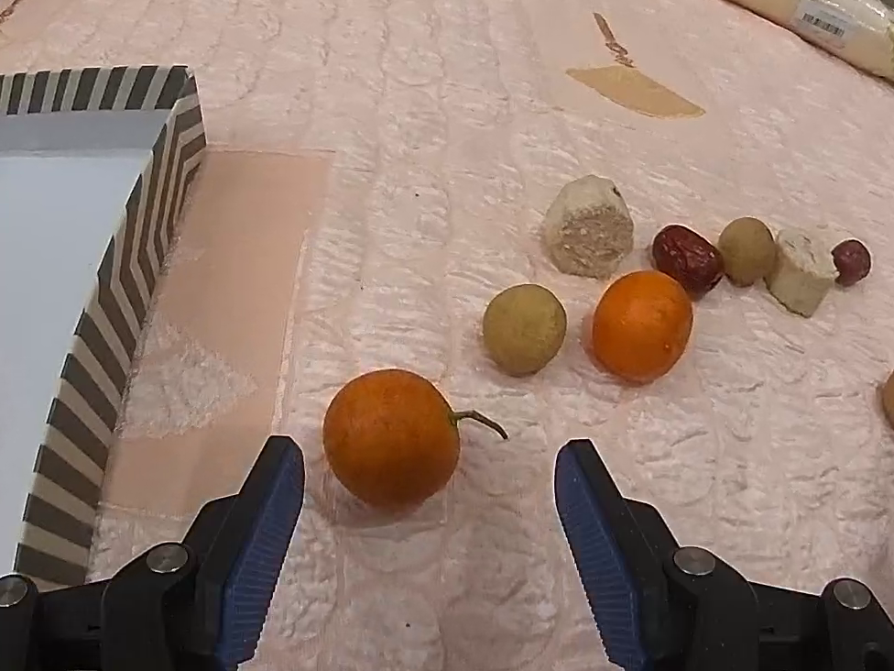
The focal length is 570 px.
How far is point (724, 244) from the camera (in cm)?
18.9
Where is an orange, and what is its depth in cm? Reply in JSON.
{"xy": [645, 313], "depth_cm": 14.7}
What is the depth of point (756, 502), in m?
0.147
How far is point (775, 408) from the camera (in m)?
0.166
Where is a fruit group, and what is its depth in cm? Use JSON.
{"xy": [390, 433], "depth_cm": 11.9}
